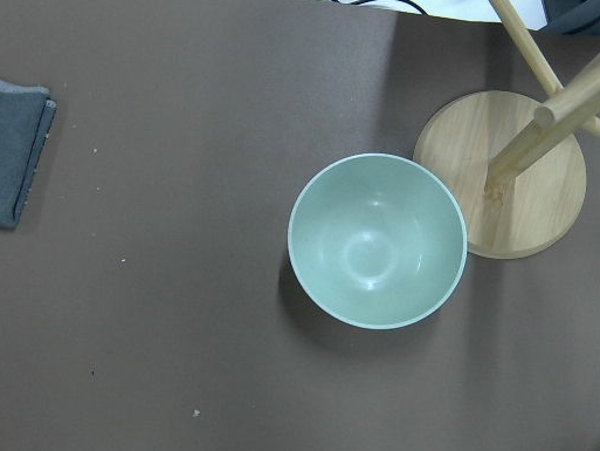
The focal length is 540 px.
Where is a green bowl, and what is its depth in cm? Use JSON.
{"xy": [376, 225], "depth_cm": 45.2}
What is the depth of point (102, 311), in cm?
44.5
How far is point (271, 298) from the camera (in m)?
0.451
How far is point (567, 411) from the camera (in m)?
0.436
